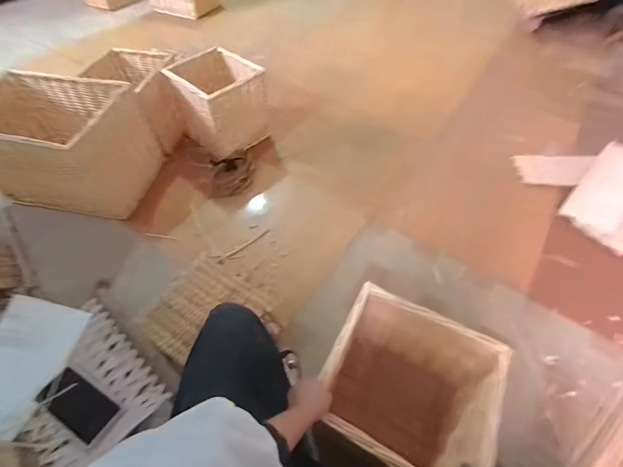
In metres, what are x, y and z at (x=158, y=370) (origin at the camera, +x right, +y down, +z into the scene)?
(-0.293, 0.263, 0.592)

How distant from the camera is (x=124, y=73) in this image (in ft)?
4.45

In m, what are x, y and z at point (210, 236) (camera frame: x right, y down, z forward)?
(-0.372, 0.011, 1.131)

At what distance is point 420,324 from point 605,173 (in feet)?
3.67

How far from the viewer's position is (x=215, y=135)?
1.28 meters

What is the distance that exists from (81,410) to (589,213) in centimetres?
164.0

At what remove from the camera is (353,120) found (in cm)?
123.4

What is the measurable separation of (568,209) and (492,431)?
3.427 feet

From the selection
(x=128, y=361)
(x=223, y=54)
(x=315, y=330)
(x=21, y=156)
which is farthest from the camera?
(x=223, y=54)

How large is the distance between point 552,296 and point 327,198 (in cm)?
86.6

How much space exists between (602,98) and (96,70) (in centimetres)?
260.3

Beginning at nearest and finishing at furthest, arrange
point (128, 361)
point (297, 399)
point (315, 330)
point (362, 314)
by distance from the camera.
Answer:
point (297, 399), point (128, 361), point (362, 314), point (315, 330)

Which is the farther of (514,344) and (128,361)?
(514,344)

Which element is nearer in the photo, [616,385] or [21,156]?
[616,385]

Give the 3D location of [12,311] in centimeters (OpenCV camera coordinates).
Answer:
(-61.1, 16.0, 63.1)

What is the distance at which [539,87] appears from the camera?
1.73m

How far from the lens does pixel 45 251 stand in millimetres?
1471

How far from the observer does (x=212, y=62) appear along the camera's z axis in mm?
1334

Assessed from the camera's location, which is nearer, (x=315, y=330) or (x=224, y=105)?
(x=315, y=330)

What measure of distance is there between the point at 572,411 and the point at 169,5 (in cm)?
280.2

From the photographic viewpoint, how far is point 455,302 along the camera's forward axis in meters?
1.05

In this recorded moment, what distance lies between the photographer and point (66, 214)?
4.520 ft

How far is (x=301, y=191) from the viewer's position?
4.091 ft
